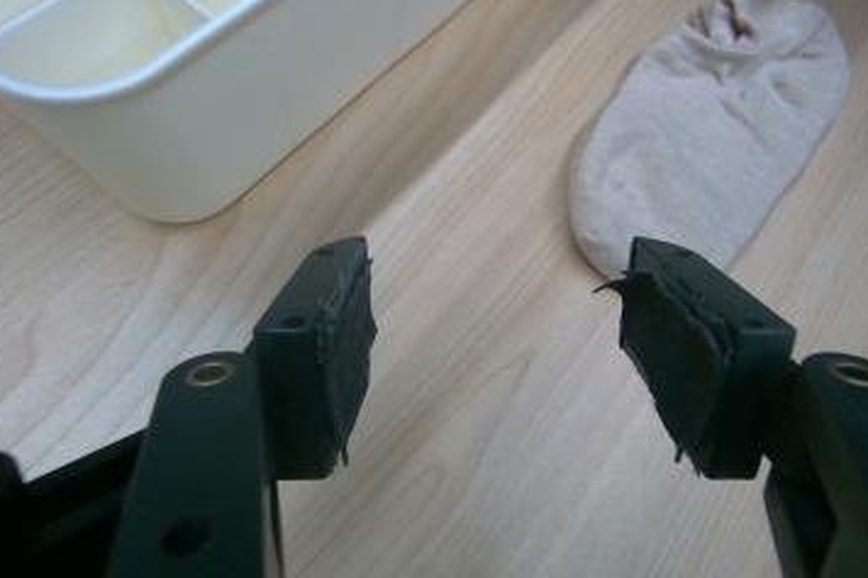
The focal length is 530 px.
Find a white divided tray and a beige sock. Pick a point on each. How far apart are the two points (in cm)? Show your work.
White divided tray: pixel (174, 84), depth ≈ 13.0 cm
Beige sock: pixel (703, 137), depth ≈ 23.4 cm
Offset in the image plane ≈ 17.9 cm
Depth offset = 23.4 - 13.0 = 10.4 cm
Total distance = sqrt(offset in the image plane^2 + depth offset^2) = sqrt(17.9^2 + 10.4^2) = 20.7 cm
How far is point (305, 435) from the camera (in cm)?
8.1
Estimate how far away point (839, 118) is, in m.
0.25
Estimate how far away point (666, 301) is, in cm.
9.3
